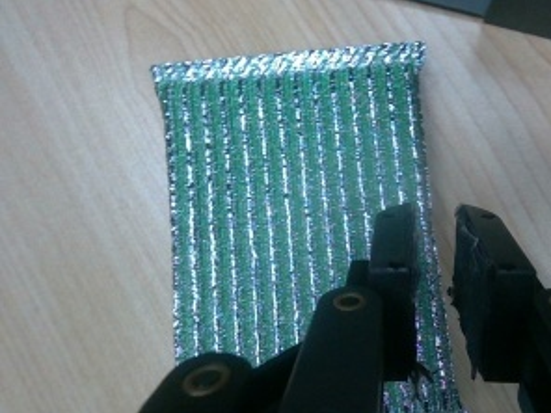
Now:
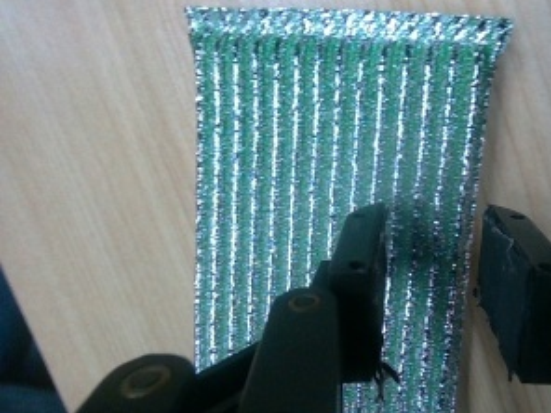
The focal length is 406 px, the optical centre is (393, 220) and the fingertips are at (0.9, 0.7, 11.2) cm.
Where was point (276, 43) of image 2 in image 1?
[238, 81]
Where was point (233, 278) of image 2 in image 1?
[216, 296]
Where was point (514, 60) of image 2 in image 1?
[430, 79]
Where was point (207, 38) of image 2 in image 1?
[174, 85]
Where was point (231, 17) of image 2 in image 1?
[195, 68]
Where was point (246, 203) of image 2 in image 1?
[223, 220]
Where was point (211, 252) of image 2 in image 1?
[190, 274]
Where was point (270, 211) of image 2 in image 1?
[248, 222]
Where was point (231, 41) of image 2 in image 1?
[197, 85]
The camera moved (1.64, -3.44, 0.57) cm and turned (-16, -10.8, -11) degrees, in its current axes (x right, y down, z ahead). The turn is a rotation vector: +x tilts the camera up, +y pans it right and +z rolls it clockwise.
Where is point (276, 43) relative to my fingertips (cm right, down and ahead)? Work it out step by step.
In image 1: (238, 81)
Lens distortion: small
Without the rotation = (238, 81) rotated by (16, 10.8, 11) degrees = (347, -76)
Disparity in y = -76 − 43 = -119 px
Pixels from centre = -76 − 220 = -296 px
Depth = (focal length × move down − pixels from centre × move ahead) / disparity = (406 × (-3.44) − (-296) × 0.57) / (-119) = (-1396.64 − (-168.72)) / (-119) = -1227.92 / (-119) = 10.3 cm
Right of the camera = (x − centre x) × depth / focal length = (276 − 393) × 10.3 / 406 = -3.0 cm
Down from the camera = (y − centre y) × depth / focal length = (43 − 220) × 10.3 / 406 = -4.5 cm
Offset = (right, down, depth) − fingertips = (-3.0, -4.5, 10.3) − (0.9, 0.7, 11.2) = (-3.9, -5.2, -0.9) cm
Would the fingertips close on that exact spot? no
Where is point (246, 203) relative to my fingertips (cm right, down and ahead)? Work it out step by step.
In image 1: (223, 220)
Lens distortion: small
Without the rotation = (223, 220) rotated by (16, 10.8, 11) degrees = (315, 82)
Disparity in y = 82 − 203 = -121 px
Pixels from centre = 82 − 220 = -138 px
Depth = (focal length × move down − pixels from centre × move ahead) / disparity = (406 × (-3.44) − (-138) × 0.57) / (-121) = (-1396.64 − (-78.66)) / (-121) = -1317.98 / (-121) = 10.9 cm
Right of the camera = (x − centre x) × depth / focal length = (246 − 393) × 10.9 / 406 = -3.9 cm
Down from the camera = (y − centre y) × depth / focal length = (203 − 220) × 10.9 / 406 = -0.5 cm
Offset = (right, down, depth) − fingertips = (-3.9, -0.5, 10.9) − (0.9, 0.7, 11.2) = (-4.8, -1.2, -0.3) cm
Would the fingertips close on that exact spot? maybe
